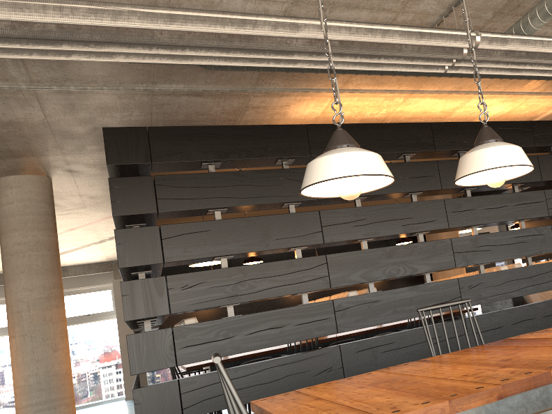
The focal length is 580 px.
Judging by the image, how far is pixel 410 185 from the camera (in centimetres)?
536

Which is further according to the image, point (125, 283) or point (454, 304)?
point (125, 283)

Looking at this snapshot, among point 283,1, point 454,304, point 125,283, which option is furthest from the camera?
point 125,283

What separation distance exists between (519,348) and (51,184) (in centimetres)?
631

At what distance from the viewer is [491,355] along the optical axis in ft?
7.75

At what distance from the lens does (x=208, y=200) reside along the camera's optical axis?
5.01 meters

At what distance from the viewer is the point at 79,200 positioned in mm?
8781

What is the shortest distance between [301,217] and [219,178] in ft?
2.31

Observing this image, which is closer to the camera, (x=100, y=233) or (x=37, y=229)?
(x=37, y=229)

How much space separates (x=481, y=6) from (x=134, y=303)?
3326 mm

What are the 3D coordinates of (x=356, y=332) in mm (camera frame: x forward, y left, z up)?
(5037, -666, -1084)

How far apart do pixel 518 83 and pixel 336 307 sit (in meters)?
2.97

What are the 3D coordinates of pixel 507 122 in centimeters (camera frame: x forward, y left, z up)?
(572, -233, 91)

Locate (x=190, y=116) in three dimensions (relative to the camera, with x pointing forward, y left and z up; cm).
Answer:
(594, 73, 83)

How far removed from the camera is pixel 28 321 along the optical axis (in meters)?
7.07

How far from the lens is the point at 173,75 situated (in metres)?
5.01

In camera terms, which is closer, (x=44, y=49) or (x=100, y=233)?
(x=44, y=49)

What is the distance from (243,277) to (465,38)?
2.53 metres

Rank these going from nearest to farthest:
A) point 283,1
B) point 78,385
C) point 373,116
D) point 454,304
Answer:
point 454,304, point 283,1, point 373,116, point 78,385

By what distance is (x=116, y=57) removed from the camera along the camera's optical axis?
380cm

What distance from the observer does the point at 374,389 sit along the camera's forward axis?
211 centimetres

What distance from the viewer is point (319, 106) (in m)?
5.92

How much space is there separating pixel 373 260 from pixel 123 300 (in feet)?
6.29
